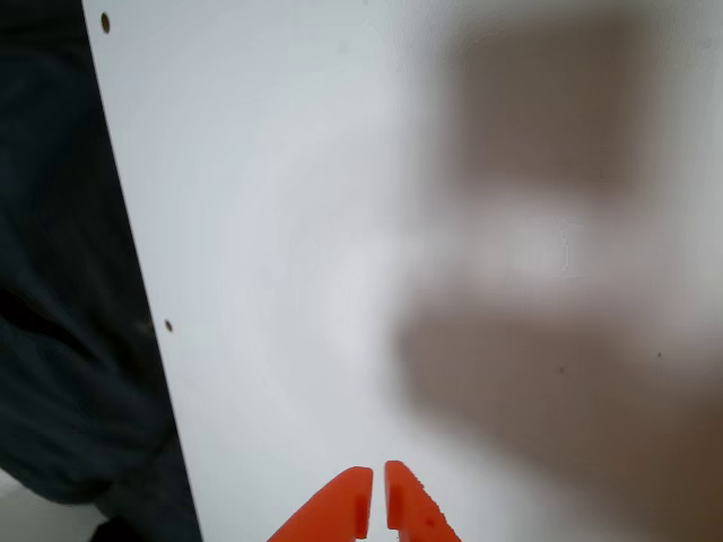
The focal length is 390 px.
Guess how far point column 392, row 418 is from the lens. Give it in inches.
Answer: 5.5in
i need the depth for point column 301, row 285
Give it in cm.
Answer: 13.9cm
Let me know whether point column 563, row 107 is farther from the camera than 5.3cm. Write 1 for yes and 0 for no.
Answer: 1
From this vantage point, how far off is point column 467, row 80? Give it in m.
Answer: 0.087m
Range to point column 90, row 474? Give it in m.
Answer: 0.450m
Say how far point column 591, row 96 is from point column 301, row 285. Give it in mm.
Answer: 99mm
